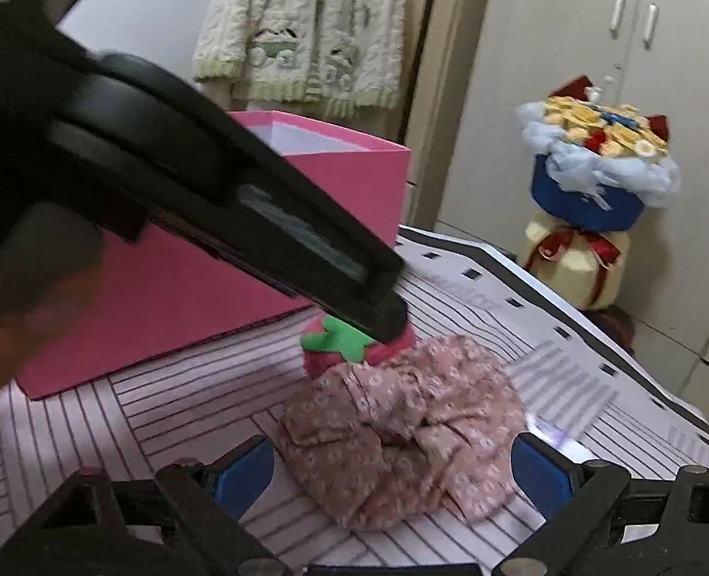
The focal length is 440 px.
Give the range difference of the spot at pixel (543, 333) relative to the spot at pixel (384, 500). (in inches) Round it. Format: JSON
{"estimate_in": 7}

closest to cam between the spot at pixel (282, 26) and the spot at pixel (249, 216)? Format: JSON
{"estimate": "spot at pixel (249, 216)"}

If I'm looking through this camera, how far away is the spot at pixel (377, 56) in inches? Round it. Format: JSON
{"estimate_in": 43}

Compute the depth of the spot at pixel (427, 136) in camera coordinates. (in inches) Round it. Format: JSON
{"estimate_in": 47}

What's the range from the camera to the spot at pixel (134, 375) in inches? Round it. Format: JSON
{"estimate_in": 9}

